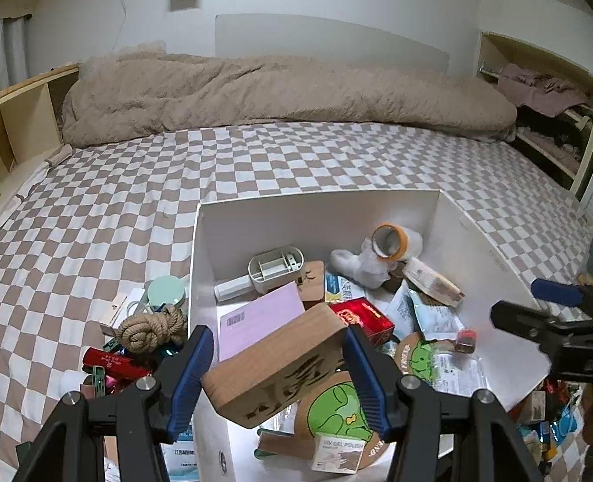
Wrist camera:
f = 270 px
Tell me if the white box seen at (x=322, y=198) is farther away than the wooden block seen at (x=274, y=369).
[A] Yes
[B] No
[A] Yes
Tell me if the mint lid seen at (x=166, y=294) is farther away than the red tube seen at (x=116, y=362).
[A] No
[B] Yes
[B] Yes
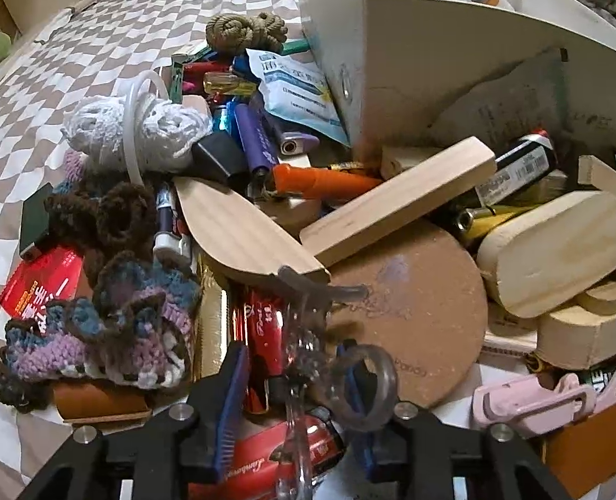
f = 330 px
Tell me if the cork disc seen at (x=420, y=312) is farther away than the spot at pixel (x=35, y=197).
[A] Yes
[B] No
[B] No
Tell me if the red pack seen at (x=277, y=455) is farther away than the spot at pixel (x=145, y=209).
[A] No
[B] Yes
[A] No
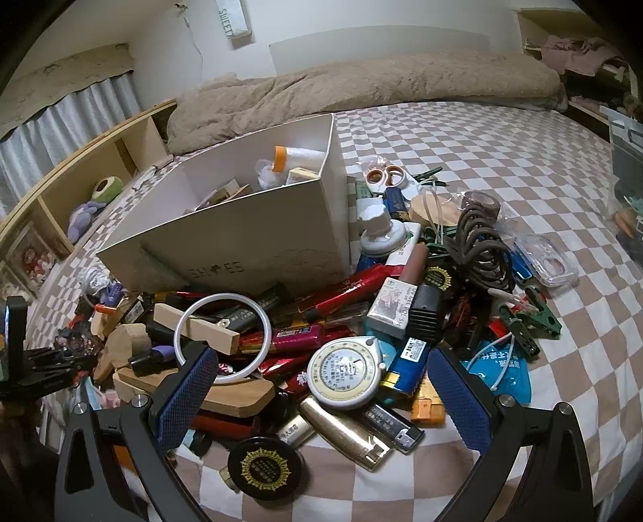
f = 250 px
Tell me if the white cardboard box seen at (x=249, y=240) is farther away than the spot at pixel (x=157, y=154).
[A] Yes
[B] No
[B] No
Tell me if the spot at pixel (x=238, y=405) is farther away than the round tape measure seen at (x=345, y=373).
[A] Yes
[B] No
[B] No
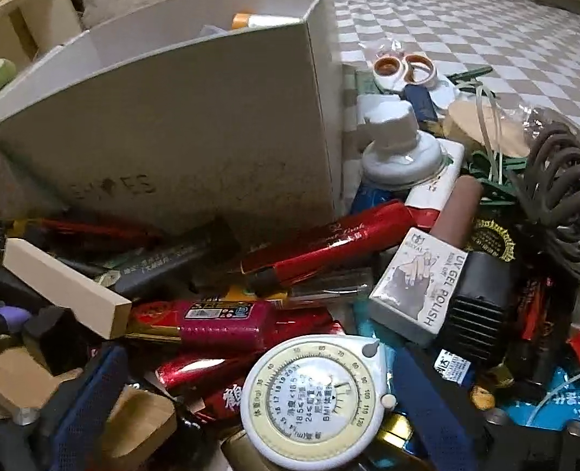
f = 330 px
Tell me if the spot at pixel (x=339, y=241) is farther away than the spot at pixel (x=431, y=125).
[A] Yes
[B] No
[B] No
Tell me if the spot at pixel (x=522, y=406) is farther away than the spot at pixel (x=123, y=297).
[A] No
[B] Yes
[A] No
